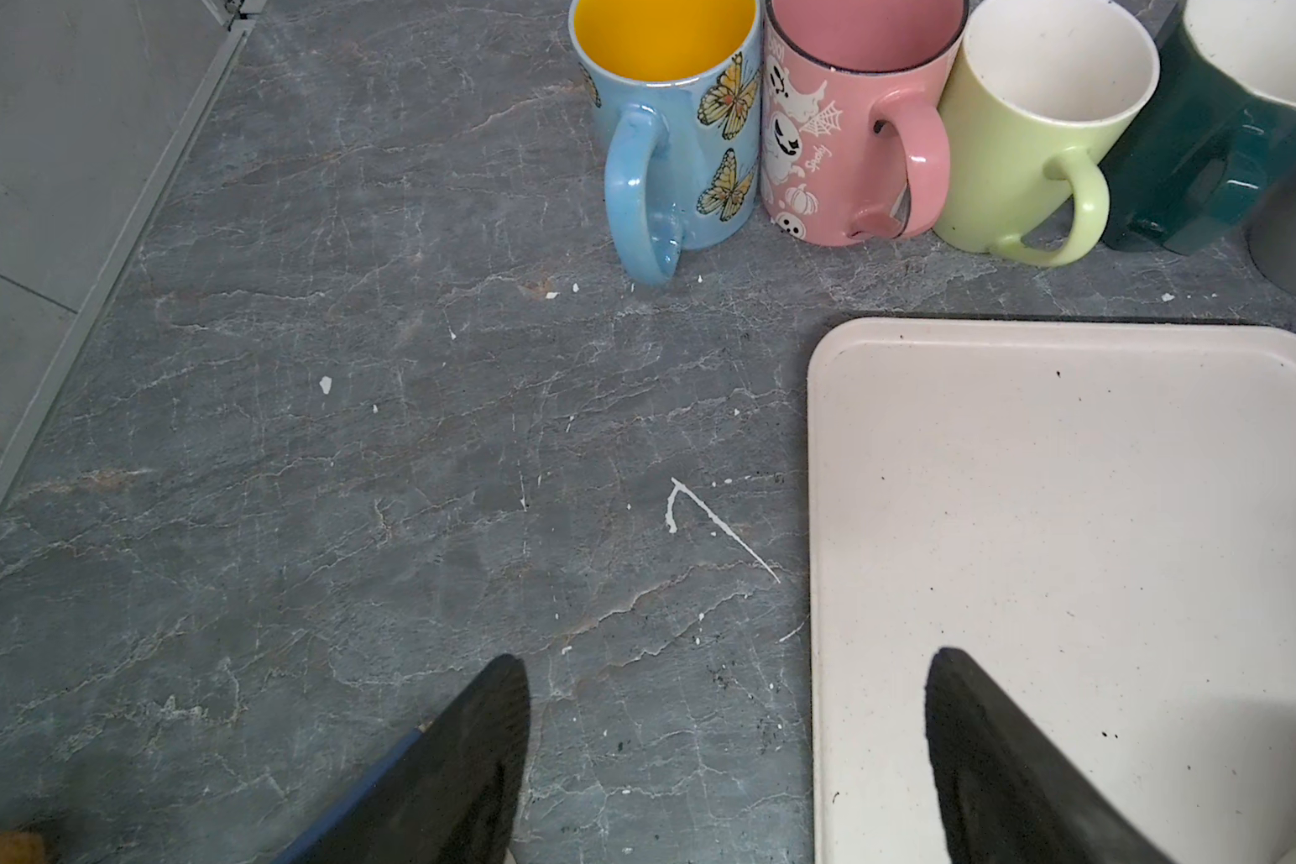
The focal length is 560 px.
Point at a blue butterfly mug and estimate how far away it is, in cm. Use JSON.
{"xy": [668, 7], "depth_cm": 27.9}
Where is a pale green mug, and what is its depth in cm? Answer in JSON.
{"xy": [1054, 76], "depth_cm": 28.3}
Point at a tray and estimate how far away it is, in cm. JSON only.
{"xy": [1105, 504], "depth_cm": 27.1}
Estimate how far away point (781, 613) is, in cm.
26.0
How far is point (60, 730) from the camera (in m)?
0.251
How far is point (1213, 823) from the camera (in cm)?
22.3
